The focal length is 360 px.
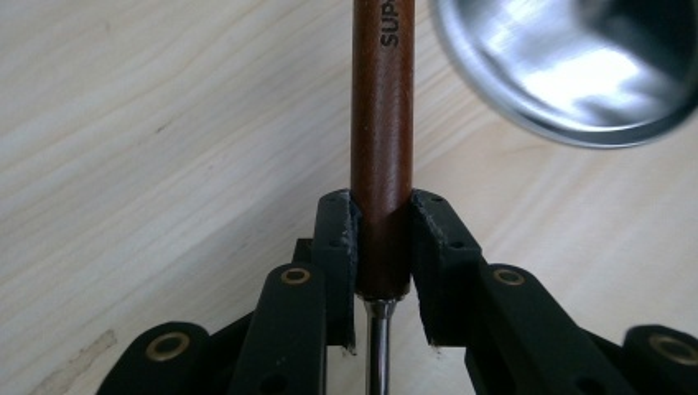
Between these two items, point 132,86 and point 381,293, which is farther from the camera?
point 132,86

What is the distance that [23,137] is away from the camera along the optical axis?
0.140 meters

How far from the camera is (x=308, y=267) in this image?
0.234ft

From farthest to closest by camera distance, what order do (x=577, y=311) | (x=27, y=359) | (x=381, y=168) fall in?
(x=577, y=311), (x=27, y=359), (x=381, y=168)

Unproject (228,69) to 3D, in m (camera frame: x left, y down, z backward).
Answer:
(0.051, -0.055, -0.153)

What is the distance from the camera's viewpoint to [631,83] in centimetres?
16.7

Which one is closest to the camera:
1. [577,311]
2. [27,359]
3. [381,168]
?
[381,168]

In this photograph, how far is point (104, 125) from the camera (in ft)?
0.471

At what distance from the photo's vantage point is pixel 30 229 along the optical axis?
133 millimetres

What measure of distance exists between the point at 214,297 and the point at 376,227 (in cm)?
7.9

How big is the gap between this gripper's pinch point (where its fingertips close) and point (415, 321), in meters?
0.052

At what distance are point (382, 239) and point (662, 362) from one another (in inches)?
2.15

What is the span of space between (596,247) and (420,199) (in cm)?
10.8

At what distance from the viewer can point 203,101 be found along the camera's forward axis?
149 mm

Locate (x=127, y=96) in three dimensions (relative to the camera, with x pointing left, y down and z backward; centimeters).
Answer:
(9.1, -4.2, -14.7)

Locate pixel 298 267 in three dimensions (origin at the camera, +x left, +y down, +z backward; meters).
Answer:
(0.010, 0.014, -0.071)

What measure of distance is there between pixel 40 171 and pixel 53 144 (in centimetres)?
1.2

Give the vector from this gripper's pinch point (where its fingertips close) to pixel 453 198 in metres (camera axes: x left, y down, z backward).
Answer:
(-0.034, -0.006, -0.037)

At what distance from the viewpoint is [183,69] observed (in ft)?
0.497

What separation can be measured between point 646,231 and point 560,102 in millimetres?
67

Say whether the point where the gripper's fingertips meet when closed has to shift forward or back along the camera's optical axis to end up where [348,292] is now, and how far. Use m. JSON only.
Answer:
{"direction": "back", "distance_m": 0.038}

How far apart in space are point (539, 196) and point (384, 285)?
3.94 inches

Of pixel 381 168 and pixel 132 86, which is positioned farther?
pixel 132 86

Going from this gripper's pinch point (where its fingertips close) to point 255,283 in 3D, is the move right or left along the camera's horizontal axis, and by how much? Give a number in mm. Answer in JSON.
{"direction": "left", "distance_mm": 46}

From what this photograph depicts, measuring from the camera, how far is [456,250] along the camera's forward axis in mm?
72

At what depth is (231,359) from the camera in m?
0.062

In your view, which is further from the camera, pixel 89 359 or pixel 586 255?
pixel 586 255
